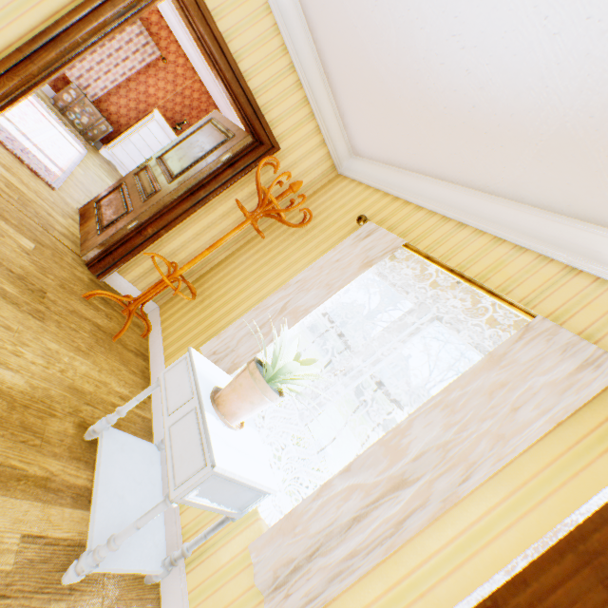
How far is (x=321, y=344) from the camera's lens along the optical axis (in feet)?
255

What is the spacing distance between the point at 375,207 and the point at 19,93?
312 centimetres

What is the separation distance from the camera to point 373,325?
75.1 m

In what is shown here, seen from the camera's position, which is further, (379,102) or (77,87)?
(77,87)

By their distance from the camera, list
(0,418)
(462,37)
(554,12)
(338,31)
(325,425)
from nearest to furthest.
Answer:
(554,12), (0,418), (462,37), (338,31), (325,425)

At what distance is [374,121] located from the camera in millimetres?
2918

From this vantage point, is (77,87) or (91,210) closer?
(91,210)

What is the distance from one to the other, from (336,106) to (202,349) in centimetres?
293

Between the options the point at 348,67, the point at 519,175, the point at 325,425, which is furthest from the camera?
the point at 325,425

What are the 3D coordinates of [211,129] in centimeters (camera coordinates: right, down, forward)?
(-115, -216, 376)

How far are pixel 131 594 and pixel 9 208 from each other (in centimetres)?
317

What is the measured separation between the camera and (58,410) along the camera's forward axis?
1848 millimetres

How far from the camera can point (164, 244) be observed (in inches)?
136

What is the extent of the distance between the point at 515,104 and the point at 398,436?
1.93 metres

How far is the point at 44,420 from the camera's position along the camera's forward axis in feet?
5.68

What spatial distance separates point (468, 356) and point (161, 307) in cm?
7244

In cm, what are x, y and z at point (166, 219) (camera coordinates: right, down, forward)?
(-148, -91, 328)

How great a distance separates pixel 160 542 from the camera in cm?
166

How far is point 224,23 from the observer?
2678 mm

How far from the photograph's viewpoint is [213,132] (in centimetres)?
370

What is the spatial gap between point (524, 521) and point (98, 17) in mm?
4099

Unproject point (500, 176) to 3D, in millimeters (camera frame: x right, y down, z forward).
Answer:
(1356, -883, 2102)
